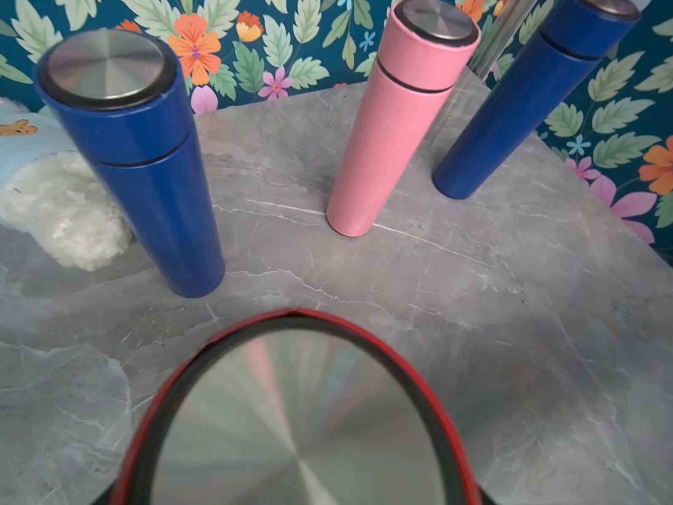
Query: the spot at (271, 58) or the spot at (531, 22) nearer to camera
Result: The spot at (271, 58).
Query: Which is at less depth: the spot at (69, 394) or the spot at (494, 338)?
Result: The spot at (69, 394).
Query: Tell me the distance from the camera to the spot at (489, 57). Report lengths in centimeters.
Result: 64.5 cm.
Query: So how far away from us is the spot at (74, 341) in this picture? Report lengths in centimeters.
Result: 24.3 cm.
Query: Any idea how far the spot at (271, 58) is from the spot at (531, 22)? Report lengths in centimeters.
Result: 49.3 cm.
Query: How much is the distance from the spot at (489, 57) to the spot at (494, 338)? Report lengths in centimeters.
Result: 57.5 cm.
